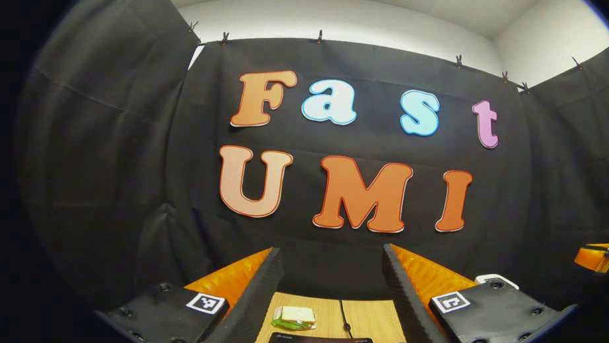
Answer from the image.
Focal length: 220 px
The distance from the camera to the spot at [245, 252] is 83cm.
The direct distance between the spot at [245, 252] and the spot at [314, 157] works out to 54cm.
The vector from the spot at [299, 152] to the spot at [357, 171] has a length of 23cm.
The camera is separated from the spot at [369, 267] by 76cm.
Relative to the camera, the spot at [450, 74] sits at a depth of 75cm.
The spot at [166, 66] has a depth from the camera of 76cm.
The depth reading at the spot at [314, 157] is 80cm.
